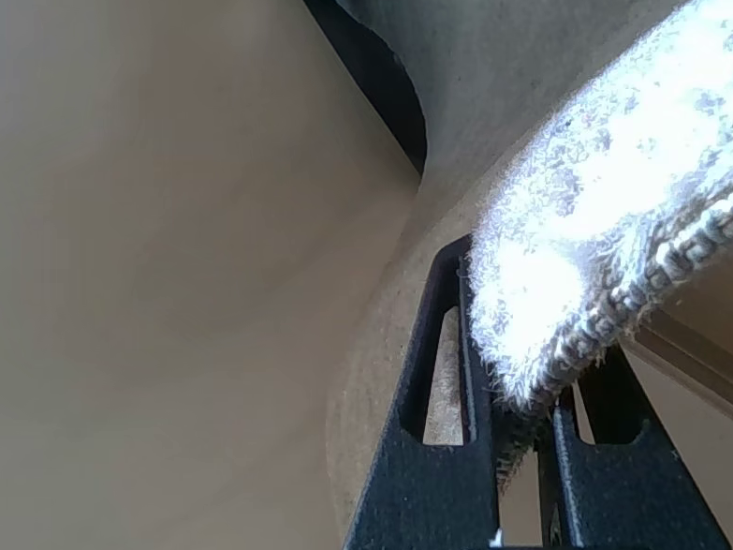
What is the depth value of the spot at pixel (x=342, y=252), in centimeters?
The depth is 45.3 cm.
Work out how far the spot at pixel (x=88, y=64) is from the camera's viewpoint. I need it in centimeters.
The camera is 27.2 cm from the spot at pixel (x=88, y=64).
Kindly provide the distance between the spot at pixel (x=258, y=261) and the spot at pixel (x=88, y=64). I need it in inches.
It's about 6.2 in.
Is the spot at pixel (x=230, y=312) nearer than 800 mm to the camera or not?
yes
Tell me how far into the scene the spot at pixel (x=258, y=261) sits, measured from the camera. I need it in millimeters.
About 400 mm from the camera.
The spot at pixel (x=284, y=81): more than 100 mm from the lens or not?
yes
